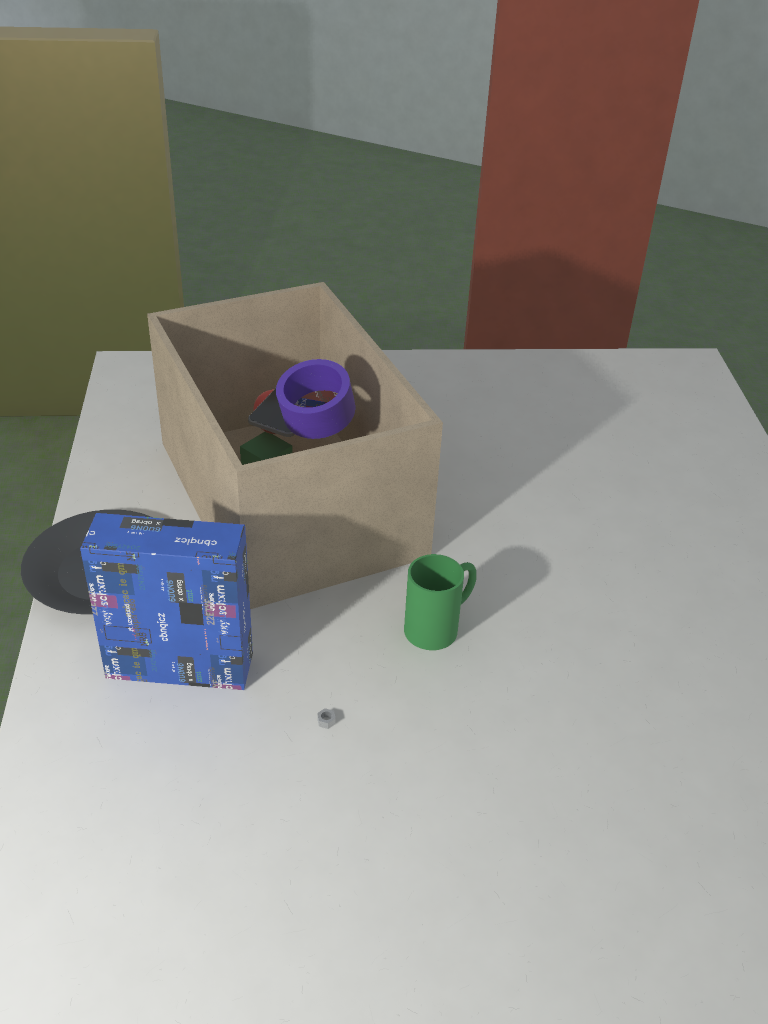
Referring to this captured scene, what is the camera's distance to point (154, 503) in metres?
1.500

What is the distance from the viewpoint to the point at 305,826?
1109 mm

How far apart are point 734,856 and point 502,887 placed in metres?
0.246

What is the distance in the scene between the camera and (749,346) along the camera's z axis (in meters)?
3.669

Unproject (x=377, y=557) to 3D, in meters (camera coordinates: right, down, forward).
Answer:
(-0.008, 0.059, 1.389)

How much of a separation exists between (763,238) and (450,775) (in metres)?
3.752

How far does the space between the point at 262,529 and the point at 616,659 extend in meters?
0.457

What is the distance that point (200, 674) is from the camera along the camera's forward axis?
1.233m

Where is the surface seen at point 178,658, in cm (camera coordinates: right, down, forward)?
(-23.3, 16.6, 121.9)

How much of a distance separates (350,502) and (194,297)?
2664 millimetres

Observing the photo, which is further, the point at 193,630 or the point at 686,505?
the point at 686,505

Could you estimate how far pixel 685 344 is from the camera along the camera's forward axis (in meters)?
3.664

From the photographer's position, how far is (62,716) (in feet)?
3.961

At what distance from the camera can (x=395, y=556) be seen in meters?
1.403

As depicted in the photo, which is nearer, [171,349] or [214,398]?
[171,349]

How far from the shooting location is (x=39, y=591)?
52.50 inches

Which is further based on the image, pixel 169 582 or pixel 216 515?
pixel 216 515
